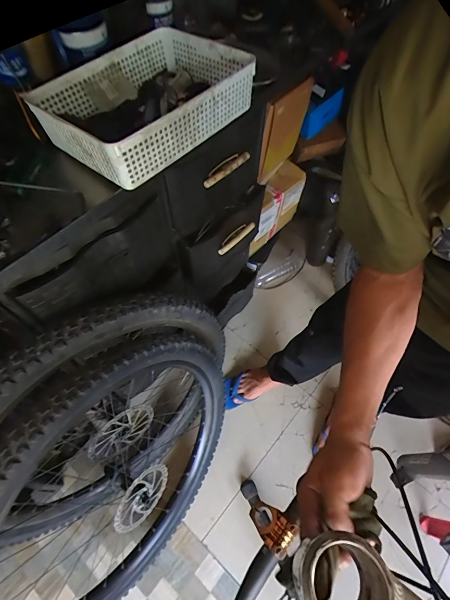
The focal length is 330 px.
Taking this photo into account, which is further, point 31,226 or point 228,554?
point 228,554

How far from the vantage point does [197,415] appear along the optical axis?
114.7cm

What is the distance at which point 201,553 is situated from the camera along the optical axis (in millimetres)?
1003

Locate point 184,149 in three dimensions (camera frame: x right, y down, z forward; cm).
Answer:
(-6.9, -25.5, 55.2)

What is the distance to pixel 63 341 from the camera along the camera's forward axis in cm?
56.0

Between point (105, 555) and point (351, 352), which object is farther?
point (105, 555)

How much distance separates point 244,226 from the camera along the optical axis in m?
0.92

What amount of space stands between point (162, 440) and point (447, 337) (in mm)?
889

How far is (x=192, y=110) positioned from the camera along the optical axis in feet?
1.68

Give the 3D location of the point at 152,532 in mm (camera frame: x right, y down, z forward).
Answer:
(-210, 678, 953)

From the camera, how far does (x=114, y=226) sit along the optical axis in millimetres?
570

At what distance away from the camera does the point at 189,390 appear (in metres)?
1.07

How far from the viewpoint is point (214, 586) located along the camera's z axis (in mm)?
966

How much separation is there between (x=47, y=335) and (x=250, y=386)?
2.604 ft

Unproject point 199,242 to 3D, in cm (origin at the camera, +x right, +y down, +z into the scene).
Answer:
(-6.4, -14.1, 80.8)

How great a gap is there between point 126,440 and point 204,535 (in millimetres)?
459

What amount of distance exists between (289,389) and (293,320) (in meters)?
0.29

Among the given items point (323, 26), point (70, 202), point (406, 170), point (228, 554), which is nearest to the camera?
point (406, 170)

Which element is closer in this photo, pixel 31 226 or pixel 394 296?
pixel 394 296

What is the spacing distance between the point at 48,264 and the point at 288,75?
0.67 metres

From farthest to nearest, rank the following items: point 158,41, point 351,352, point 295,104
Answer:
point 295,104
point 158,41
point 351,352

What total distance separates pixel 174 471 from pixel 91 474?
1.058 feet

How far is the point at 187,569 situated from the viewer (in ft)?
3.22
